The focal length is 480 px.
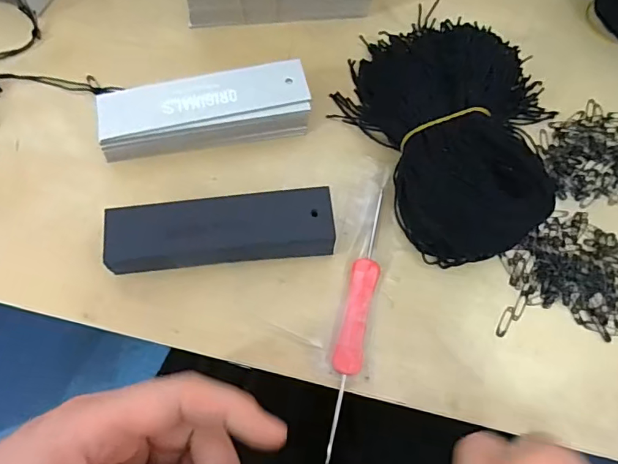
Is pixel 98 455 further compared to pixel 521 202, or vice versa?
pixel 521 202

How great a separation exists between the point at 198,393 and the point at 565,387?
0.20m

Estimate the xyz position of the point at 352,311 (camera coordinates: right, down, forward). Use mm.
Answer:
(24, 45, 270)

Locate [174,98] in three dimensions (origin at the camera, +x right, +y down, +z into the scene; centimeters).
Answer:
(-8.2, -8.1, 29.1)

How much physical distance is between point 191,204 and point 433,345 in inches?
6.20

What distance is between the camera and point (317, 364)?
264mm

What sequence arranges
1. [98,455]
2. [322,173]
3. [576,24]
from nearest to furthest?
[98,455] < [322,173] < [576,24]

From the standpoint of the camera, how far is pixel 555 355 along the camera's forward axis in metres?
0.27

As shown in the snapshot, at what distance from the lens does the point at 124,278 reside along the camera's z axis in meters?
0.28

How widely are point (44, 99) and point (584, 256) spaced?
35.8 cm

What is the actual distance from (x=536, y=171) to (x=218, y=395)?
20.0 cm

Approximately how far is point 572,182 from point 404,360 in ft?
0.52

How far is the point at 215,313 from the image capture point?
273 millimetres

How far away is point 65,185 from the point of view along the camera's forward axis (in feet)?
0.98

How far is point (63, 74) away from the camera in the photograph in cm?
32.5

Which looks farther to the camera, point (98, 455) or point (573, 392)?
point (573, 392)

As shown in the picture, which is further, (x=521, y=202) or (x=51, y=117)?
(x=51, y=117)

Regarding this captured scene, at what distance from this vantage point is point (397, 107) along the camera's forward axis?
0.972 feet

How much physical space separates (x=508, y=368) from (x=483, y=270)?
0.06 meters

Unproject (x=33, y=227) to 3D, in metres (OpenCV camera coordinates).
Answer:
(-0.166, -0.003, 0.288)

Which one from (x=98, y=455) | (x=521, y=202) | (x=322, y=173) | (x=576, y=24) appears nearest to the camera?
(x=98, y=455)

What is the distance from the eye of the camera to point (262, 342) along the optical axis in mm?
271

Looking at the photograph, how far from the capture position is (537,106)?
12.83 inches
